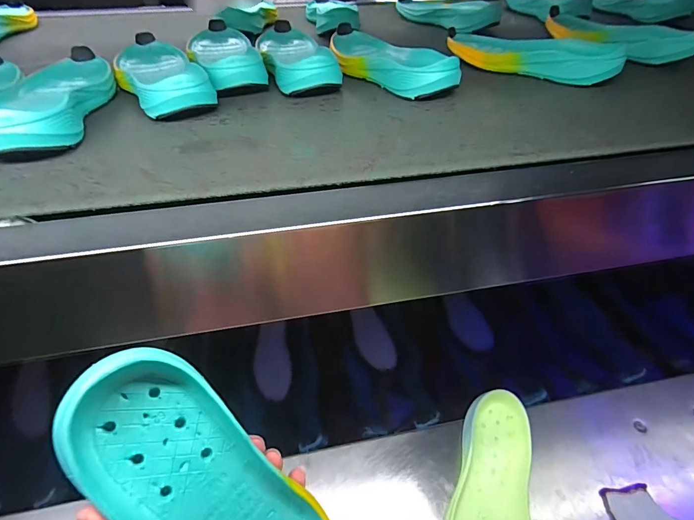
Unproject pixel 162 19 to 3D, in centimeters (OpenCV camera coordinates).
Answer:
(-39.3, -51.4, 81.3)

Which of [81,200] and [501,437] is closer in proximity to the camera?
[81,200]

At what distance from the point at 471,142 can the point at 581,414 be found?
1.632ft

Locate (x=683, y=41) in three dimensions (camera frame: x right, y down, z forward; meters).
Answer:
(0.440, -0.286, 0.501)

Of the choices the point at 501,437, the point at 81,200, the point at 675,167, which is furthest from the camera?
the point at 501,437

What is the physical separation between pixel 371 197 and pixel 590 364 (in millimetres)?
639

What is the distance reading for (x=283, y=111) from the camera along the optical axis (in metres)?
0.420

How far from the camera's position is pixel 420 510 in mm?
502

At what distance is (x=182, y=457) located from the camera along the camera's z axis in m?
0.213

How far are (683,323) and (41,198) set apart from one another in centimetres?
101.4

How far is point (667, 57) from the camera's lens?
518mm

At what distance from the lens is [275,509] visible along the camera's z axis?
23.1cm

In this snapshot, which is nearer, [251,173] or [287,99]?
[251,173]

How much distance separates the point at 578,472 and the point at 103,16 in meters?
1.160

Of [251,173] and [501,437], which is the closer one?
[251,173]

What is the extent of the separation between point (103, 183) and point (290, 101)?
220 mm

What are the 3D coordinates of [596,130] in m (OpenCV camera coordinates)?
(0.250, -0.130, 0.384)

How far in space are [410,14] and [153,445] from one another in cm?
80.5

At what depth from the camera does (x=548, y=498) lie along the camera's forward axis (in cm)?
51.2

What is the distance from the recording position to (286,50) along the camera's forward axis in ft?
1.794

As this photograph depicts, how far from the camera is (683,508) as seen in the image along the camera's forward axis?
51.0 cm

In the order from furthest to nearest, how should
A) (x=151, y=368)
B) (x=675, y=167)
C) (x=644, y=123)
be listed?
1. (x=644, y=123)
2. (x=675, y=167)
3. (x=151, y=368)

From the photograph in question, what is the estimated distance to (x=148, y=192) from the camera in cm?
30.0
